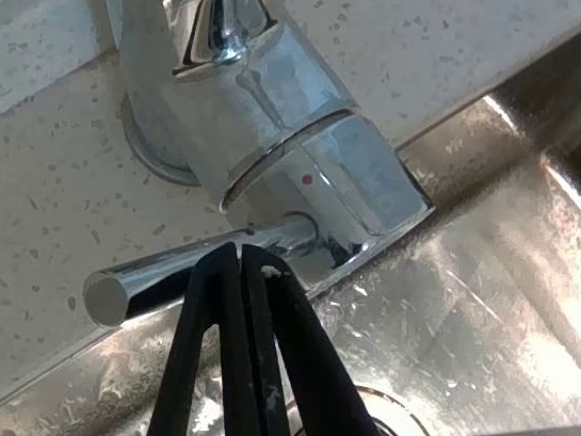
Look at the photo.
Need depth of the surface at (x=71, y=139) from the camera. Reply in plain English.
Somewhere near 9.8 in.
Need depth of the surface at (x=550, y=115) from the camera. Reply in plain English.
Somewhere near 18.1 in.
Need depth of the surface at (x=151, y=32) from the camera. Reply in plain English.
Somewhere near 7.1 in.
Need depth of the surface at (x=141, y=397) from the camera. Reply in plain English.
Somewhere near 16.5 in.
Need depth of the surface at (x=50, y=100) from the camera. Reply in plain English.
Somewhere near 9.9 in.
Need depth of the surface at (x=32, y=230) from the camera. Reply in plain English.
Somewhere near 9.4 in.
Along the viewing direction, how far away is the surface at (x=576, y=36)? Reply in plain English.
11.3 in from the camera.
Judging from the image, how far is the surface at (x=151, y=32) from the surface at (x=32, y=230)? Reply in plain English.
roughly 3.9 in
